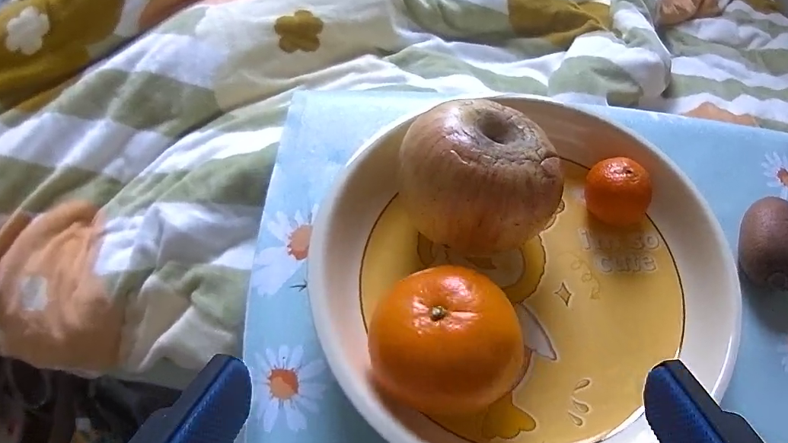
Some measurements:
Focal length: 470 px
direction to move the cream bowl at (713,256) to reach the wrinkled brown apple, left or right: left
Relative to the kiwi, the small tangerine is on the left in the image.
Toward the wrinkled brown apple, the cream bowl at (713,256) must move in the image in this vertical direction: up.
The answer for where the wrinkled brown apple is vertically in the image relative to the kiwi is up.
